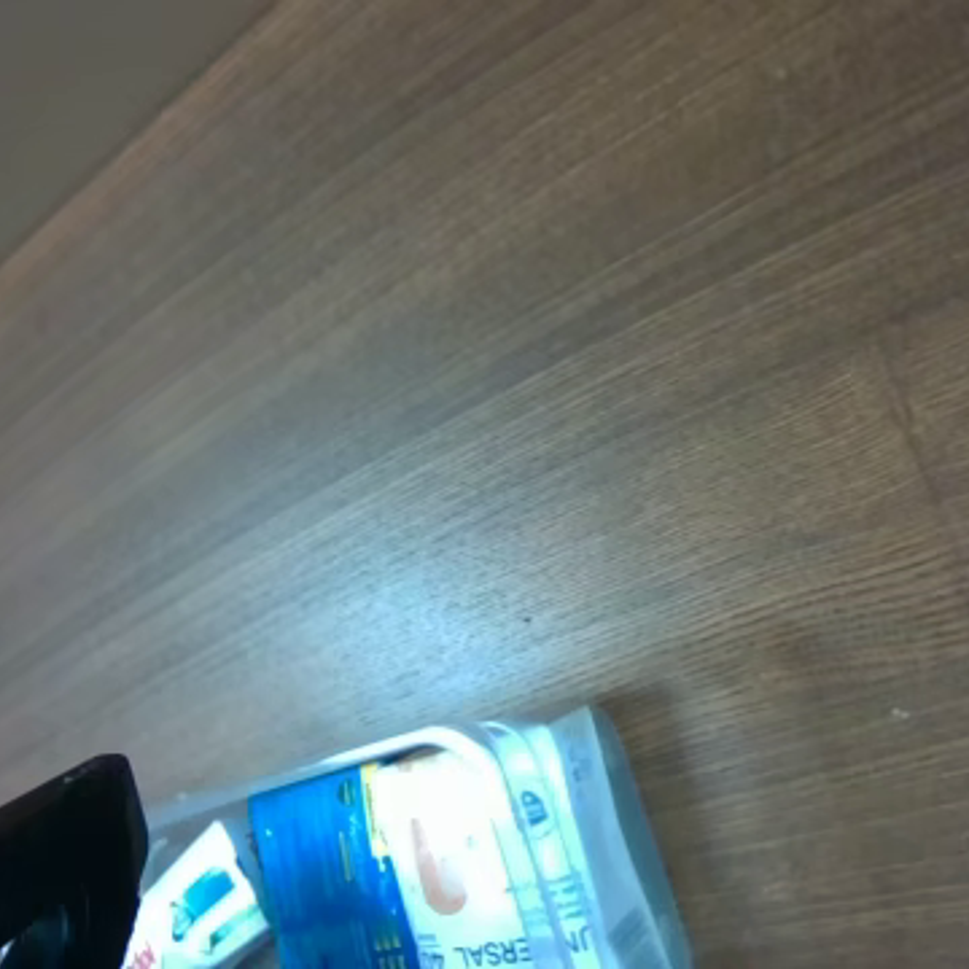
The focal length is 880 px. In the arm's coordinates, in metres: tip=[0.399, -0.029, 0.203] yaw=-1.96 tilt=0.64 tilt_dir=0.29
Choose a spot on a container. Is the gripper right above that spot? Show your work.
Container: pixel (633, 862)
Spot straight below the gripper: (866, 621)
Gap right in the image ≈ -0.078 m
Gap up in the image ≈ -0.086 m
Image right, in the arm's axes = (cos(yaw), sin(yaw)) = (cos(-1.96), sin(-1.96)) = (-0.379, -0.925)
Image up, in the arm's axes = (-sin(yaw), cos(yaw)) = (0.925, -0.379)
Move = gap right × image right + gap up × image up = -0.078 × (-0.379, -0.925) + (-0.086) × (0.925, -0.379) = (-0.050, 0.105) m
Target = tip + move = (0.399, -0.029) + (-0.050, 0.105) = (0.349, 0.076) m
Length of the move = √((-0.050)² + 0.105²) = 0.116 m
Lined up (within 0.02 m)? 0.116 ≥ 0.02, so no
